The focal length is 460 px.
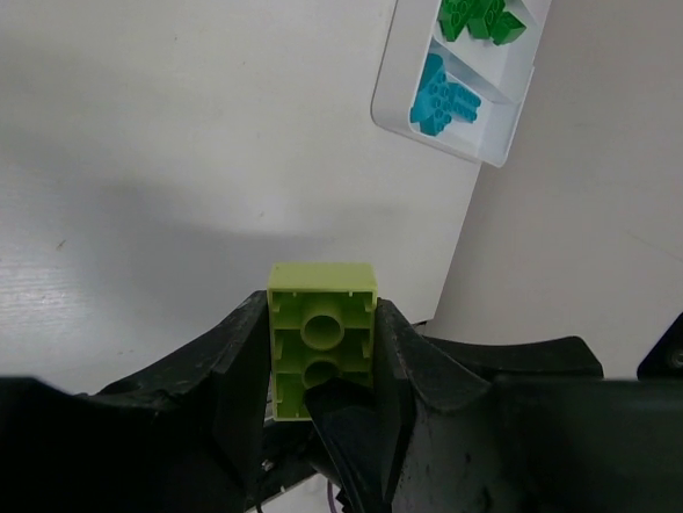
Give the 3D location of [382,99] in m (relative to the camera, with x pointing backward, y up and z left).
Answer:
(-0.415, 0.143, -0.037)

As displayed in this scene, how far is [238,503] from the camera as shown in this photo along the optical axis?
0.10 m

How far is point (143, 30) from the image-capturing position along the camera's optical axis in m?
0.25

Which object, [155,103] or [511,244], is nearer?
[155,103]

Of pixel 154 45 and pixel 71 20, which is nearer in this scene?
pixel 71 20

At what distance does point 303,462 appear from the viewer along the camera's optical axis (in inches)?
20.10

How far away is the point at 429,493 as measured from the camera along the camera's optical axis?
6.6 centimetres

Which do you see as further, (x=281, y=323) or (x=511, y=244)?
(x=511, y=244)

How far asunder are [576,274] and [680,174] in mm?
169

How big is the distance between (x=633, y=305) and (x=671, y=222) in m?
0.11

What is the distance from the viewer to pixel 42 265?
24.8 centimetres

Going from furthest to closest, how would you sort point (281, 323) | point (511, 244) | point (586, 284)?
point (511, 244) > point (586, 284) > point (281, 323)

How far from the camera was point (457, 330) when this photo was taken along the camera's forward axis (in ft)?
2.39

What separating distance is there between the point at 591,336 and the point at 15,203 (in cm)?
64.1

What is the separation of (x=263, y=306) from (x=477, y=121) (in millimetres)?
548

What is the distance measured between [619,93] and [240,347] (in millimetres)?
666

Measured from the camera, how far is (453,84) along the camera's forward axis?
501 millimetres

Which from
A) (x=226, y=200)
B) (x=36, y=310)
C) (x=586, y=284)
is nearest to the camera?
(x=36, y=310)

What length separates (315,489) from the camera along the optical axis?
587 mm

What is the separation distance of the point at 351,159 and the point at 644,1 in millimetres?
466

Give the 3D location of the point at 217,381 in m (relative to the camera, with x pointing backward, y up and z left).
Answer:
(-0.081, -0.022, 0.022)

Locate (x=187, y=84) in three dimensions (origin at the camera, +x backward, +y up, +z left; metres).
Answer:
(-0.279, 0.106, 0.095)

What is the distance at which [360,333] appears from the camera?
14.1 cm
